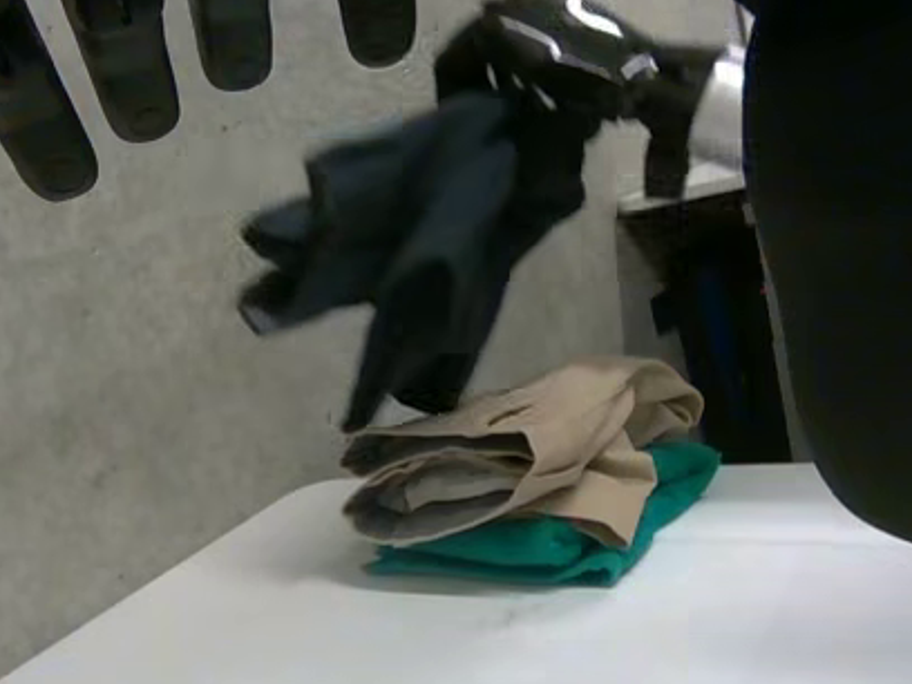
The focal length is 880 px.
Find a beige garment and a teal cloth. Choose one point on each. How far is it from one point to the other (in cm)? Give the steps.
Beige garment: pixel (553, 432), depth ≈ 52.5 cm
Teal cloth: pixel (533, 551), depth ≈ 55.4 cm
Offset across the image ≈ 7.6 cm
Depth offset = 55.4 - 52.5 = 2.9 cm
Straight-line distance = √(offset across the image² + depth offset²) = √(7.6² + 2.9²) = 8.1 cm
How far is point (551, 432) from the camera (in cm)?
52.4
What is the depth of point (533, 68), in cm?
52.1
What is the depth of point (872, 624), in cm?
44.6
